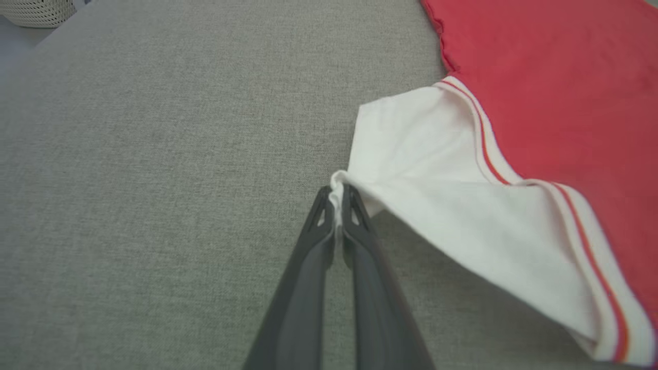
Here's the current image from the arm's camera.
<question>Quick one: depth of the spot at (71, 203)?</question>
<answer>5.2 inches</answer>
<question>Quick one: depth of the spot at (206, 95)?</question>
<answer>6.6 inches</answer>
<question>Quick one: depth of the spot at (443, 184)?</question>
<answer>5.1 inches</answer>
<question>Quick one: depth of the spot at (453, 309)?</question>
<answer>4.5 inches</answer>
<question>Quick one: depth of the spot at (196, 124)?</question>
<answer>6.2 inches</answer>
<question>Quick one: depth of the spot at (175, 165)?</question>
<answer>5.6 inches</answer>
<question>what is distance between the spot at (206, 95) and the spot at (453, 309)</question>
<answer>7.5 inches</answer>
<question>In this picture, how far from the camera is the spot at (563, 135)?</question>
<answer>6.2 inches</answer>
